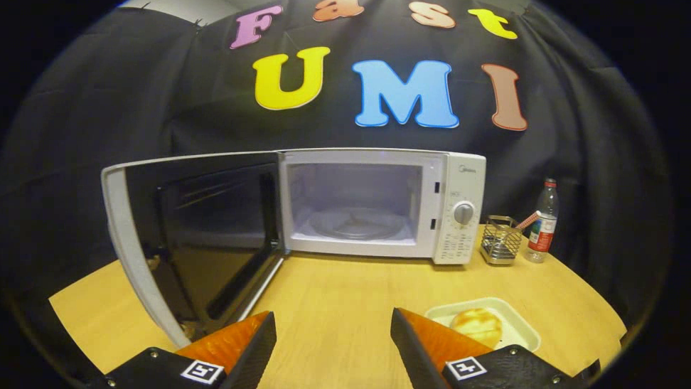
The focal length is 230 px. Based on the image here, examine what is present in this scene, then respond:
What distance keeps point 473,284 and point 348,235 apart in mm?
268

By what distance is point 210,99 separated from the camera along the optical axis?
2.695ft

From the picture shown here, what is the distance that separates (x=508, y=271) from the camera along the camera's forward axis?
0.369 m

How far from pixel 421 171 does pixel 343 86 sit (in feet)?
1.736

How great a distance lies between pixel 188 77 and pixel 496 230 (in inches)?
54.65

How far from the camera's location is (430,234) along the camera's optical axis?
405 mm

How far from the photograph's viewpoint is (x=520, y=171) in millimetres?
629

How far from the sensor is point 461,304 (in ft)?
0.875

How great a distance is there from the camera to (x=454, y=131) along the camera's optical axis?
2.205 ft

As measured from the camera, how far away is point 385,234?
467 millimetres

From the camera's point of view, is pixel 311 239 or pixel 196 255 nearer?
pixel 196 255

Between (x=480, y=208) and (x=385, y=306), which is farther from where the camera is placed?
(x=480, y=208)

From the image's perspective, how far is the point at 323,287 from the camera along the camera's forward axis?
35.0 centimetres

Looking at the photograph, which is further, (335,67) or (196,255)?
(335,67)

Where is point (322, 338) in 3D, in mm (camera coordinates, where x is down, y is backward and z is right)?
(198, -228, -26)

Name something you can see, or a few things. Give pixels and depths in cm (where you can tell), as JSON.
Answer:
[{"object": "white microwave", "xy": [441, 200], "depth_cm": 38.3}, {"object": "round bun", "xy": [478, 326], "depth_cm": 18.8}, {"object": "small wire basket", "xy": [501, 241]}, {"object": "wooden table", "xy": [341, 292], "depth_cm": 33.6}, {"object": "pale rectangular tray", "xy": [522, 327]}, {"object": "glass turntable", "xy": [359, 222]}]

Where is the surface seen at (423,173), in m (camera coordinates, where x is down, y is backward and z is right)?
(-0.044, -0.382, 0.132)

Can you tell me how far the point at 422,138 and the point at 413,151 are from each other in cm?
36.1
